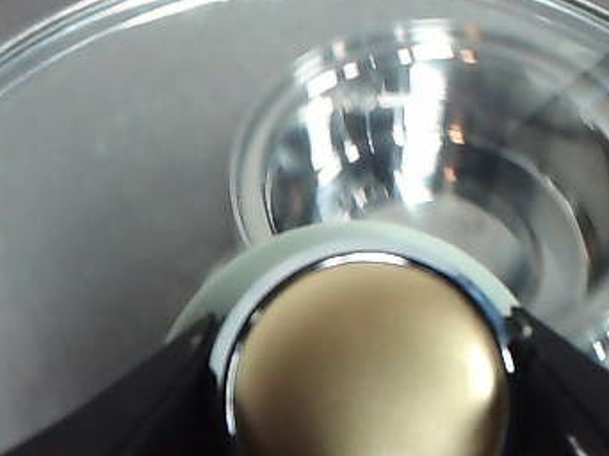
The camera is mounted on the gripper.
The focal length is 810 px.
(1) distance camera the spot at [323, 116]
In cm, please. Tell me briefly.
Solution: It's about 45.8 cm away.
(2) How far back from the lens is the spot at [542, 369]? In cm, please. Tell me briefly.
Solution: About 10.6 cm from the camera.
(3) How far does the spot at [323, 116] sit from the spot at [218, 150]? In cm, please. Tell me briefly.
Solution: Roughly 15.1 cm in a straight line.
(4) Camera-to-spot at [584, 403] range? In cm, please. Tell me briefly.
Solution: Roughly 9.5 cm.
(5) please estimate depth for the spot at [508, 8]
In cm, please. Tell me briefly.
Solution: I'd say 21.5 cm.
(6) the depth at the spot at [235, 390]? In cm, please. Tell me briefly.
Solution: I'd say 10.7 cm.
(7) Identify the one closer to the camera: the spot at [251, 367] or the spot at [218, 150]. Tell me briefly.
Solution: Pretty sure it's the spot at [251, 367].
